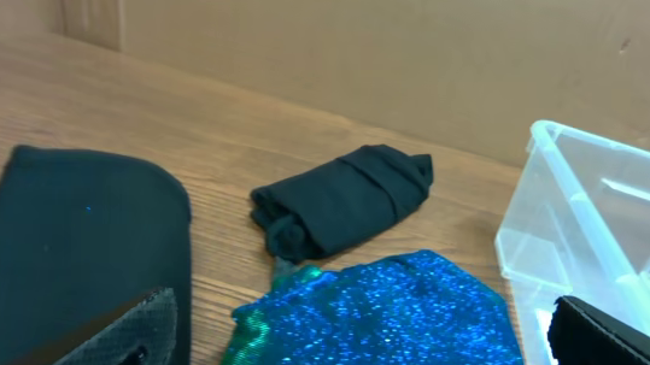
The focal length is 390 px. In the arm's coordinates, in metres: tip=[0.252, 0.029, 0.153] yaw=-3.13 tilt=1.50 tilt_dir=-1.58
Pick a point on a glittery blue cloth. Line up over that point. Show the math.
Glittery blue cloth: at (393, 322)
Where the gripper would land: below the picture
Error right in the picture ≈ 0.045 m
Error up in the picture ≈ 0.079 m
Picture right, in the arm's axes = (cos(yaw), sin(yaw)) = (cos(-3.13), sin(-3.13)) = (-1.000, -0.012)
Picture up, in the arm's axes = (-sin(yaw), cos(yaw)) = (0.012, -1.000)
Move = error right · picture right + error up · picture up = 0.045 · (-1.000, -0.012) + 0.079 · (0.012, -1.000) = (-0.044, -0.080) m
Target = tip + move = (0.252, 0.029) + (-0.044, -0.080) = (0.208, -0.051) m
Length of the move = √((-0.044)² + (-0.080)²) = 0.091 m
Lined up before the move (within 0.02 m)? 0.091 ≥ 0.02, so no
